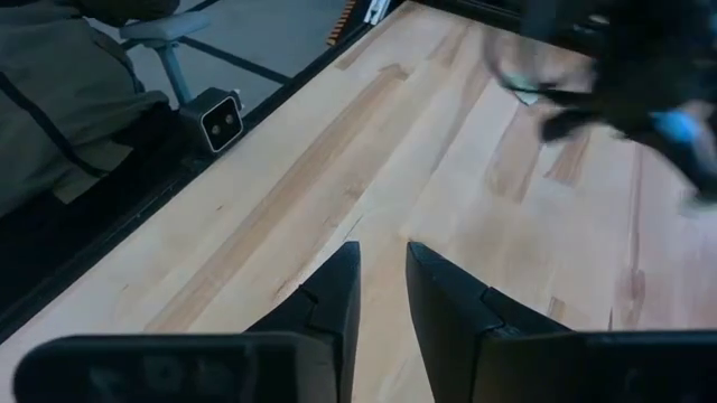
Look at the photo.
Does the spot at <127, 93> fall at a range of less than 100 cm from the camera?
Yes

Does the spot at <202, 232> fall at a range of less than 40 cm from the camera?
Yes

Does the spot at <258, 299> fall at a range of less than 50 cm from the camera?
Yes

Does the spot at <226, 41> fall at a range of less than 300 cm from the camera?
Yes

Does the spot at <540, 233> fall at a range of less than 78 cm from the camera?
Yes

Does the spot at <271, 224> fall at a range of less than 10 cm from the camera?
No

Quick one: depth of the spot at <77, 250>? Answer in a sentence.
The distance between the lens and the spot at <77, 250> is 28.4 cm.

